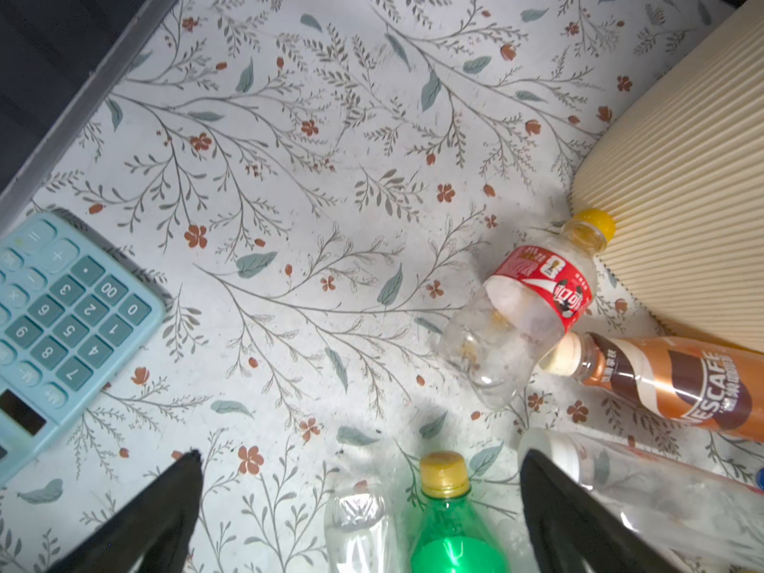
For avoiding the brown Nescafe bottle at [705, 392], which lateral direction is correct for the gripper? left
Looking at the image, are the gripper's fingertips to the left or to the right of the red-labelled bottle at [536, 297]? left
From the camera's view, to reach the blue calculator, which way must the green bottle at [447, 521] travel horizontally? left
